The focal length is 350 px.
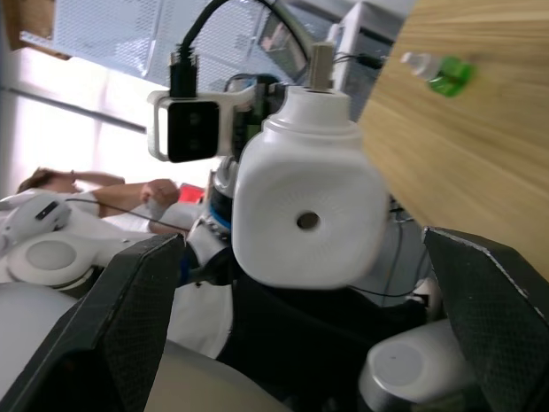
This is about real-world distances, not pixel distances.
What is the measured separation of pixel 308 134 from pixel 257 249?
4.3 cm

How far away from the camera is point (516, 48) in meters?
0.36

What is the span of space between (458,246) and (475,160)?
337mm

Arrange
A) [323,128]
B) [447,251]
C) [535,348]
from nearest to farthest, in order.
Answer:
[535,348] < [447,251] < [323,128]

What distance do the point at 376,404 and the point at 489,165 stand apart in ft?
0.96

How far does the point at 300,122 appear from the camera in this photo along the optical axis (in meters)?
0.12

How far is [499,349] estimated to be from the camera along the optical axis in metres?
0.07

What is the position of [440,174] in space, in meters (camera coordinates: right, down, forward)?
(0.202, -0.038, 0.418)

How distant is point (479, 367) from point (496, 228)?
0.972ft

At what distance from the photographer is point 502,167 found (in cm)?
33.5

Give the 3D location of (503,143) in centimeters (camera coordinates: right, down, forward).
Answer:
(22.9, -6.2, 34.2)

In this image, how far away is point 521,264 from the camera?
7.1 cm

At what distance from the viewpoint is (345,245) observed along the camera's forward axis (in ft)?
0.40

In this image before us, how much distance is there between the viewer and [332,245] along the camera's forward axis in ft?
0.40

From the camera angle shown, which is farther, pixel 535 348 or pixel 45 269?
pixel 45 269

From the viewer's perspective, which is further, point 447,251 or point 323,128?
point 323,128

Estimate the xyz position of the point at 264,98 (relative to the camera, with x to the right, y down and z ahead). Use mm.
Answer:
(-7, -78, 253)

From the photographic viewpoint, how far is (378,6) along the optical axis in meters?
0.95

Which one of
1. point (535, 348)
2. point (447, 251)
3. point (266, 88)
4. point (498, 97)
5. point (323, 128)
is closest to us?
point (535, 348)

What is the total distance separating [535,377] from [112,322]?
7.5cm

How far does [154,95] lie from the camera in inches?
9.21

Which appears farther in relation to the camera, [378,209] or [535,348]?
[378,209]
